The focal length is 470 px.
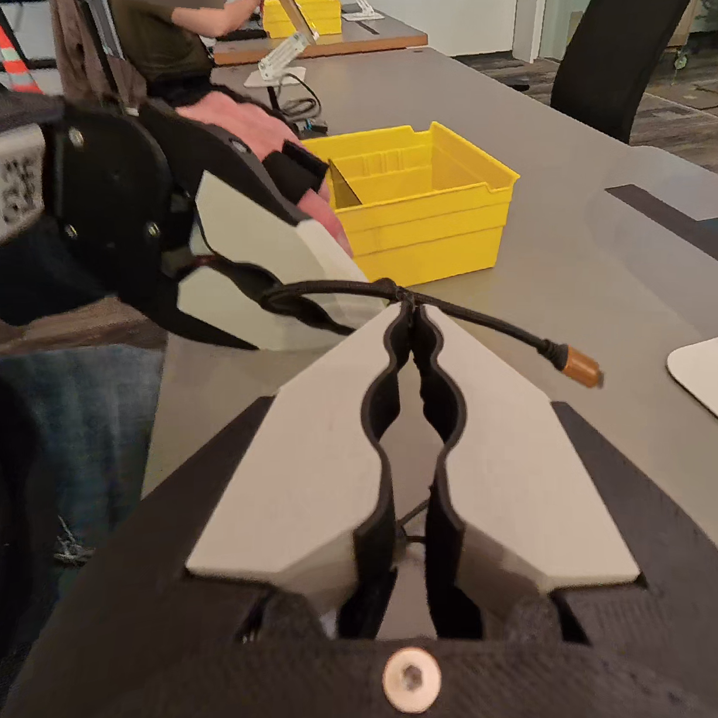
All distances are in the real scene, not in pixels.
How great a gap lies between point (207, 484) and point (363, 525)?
0.03 m

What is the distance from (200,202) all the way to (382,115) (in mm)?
976

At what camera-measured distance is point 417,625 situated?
0.25 m

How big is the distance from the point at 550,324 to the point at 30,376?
0.45m

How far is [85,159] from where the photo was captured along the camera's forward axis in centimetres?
19.6

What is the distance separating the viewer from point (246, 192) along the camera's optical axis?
18.1 cm

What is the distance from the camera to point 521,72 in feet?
13.96

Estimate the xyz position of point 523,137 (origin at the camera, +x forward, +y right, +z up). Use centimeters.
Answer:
(83.6, 30.6, 40.8)

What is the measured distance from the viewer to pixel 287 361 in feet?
1.39

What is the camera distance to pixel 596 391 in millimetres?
354

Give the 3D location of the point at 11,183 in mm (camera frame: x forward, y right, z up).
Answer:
(181, -121, 62)

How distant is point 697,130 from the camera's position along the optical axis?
2.73 m

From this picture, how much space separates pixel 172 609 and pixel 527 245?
21.71 inches

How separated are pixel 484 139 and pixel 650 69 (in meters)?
0.51

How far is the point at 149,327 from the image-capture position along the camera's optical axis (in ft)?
5.72

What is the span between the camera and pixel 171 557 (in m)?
0.07

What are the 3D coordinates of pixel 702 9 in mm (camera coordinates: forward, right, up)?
(4164, 3308, 3371)
